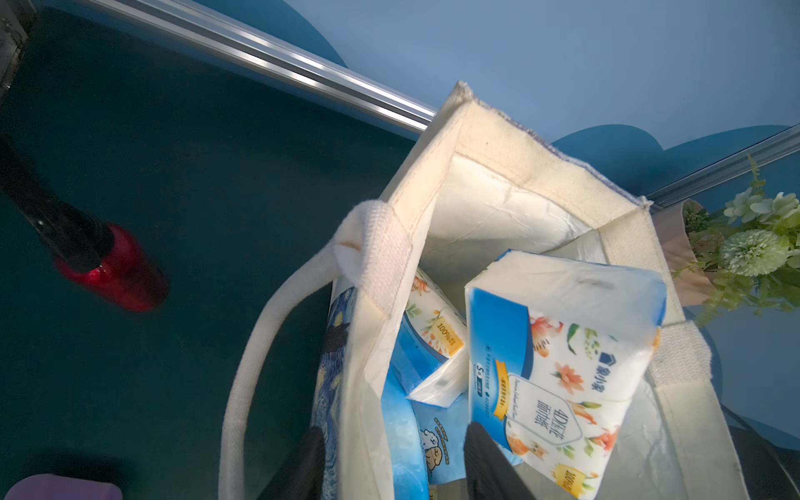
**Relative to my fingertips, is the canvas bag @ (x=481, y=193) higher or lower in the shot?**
higher

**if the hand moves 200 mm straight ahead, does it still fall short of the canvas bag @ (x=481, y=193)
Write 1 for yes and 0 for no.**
0

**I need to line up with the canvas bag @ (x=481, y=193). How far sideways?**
56 mm right

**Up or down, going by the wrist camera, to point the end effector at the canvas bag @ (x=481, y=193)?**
up

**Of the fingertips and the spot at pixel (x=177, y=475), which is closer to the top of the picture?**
the fingertips

